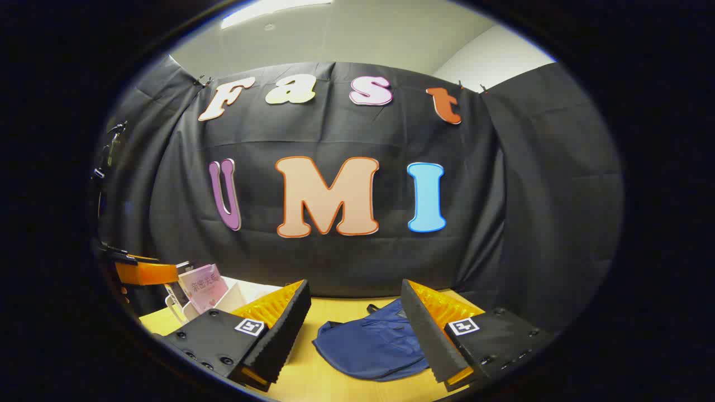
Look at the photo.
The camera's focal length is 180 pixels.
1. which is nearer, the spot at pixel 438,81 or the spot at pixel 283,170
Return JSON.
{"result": "spot at pixel 283,170"}
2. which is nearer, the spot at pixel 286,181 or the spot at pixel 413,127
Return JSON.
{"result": "spot at pixel 286,181"}
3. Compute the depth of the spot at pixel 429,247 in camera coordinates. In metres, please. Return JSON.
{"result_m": 0.69}
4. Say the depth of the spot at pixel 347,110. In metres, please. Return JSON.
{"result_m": 0.64}
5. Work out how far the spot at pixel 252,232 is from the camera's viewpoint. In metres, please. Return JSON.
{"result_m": 0.61}
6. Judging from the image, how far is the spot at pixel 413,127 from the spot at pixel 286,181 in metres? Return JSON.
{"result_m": 0.58}
